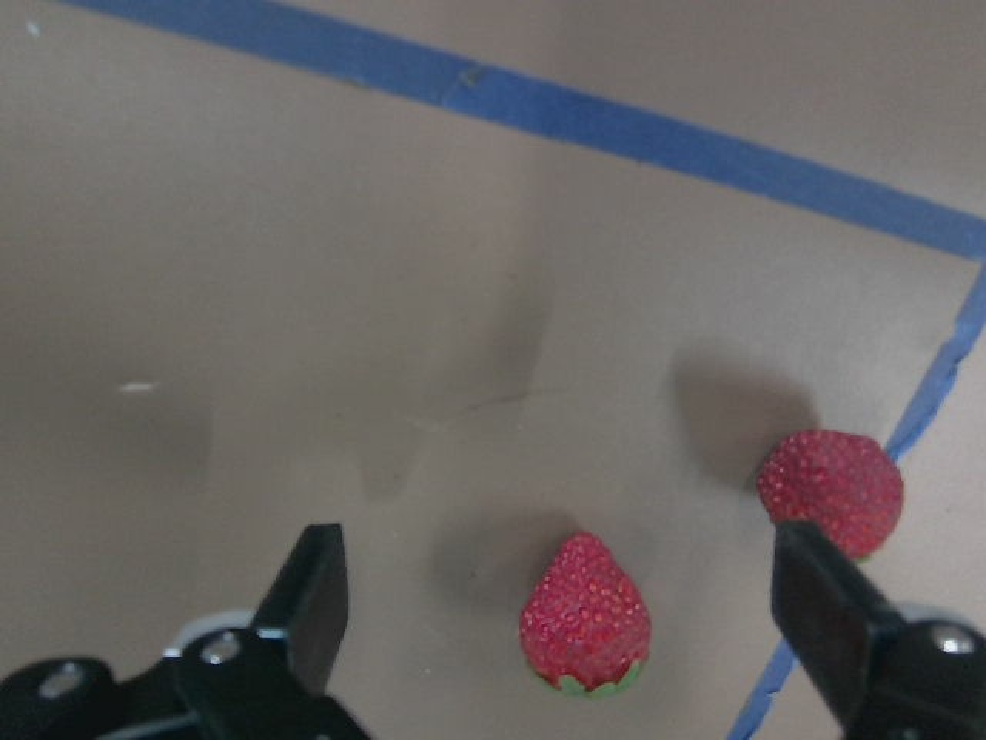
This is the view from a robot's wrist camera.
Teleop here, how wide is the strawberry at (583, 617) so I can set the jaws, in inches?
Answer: about 1.2 in
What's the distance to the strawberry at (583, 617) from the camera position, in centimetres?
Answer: about 16.8 cm
